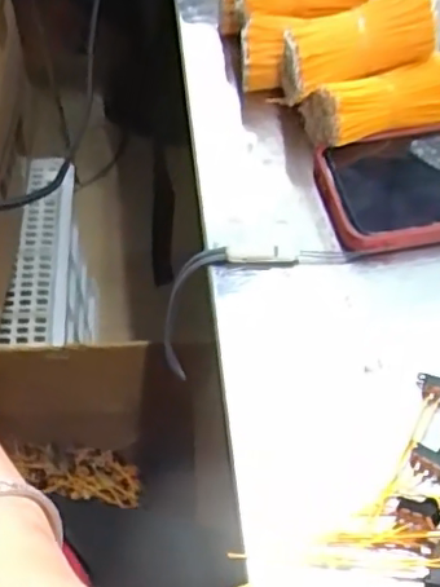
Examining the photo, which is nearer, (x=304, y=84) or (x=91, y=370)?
(x=304, y=84)

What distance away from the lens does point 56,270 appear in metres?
1.013

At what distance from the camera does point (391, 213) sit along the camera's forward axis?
0.397 metres

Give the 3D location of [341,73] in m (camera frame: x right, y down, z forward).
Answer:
(0.066, -0.121, 0.431)

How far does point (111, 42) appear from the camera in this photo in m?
1.148

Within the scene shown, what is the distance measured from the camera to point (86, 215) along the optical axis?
1.497 metres

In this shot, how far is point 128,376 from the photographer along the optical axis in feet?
2.781

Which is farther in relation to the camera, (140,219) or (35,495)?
(140,219)

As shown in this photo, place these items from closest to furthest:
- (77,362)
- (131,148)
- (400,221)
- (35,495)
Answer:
(35,495) → (400,221) → (77,362) → (131,148)

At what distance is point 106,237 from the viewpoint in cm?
150.1

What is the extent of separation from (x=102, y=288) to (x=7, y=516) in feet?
4.351

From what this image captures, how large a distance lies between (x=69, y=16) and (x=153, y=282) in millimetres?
525

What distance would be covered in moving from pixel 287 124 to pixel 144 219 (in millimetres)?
1036

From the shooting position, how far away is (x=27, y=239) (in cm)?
99.3

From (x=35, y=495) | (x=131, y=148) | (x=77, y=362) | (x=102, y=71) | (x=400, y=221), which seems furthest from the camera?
(x=131, y=148)

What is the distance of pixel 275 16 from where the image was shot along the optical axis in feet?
1.540

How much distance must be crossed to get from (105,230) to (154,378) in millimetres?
707

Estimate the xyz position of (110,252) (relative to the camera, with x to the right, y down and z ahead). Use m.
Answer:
(-0.230, -0.084, 1.515)

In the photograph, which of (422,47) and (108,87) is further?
(108,87)

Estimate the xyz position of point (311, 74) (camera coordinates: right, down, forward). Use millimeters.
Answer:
(49, -121, 430)

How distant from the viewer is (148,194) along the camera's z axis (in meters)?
1.459

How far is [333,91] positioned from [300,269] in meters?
0.105

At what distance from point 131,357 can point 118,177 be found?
769 millimetres
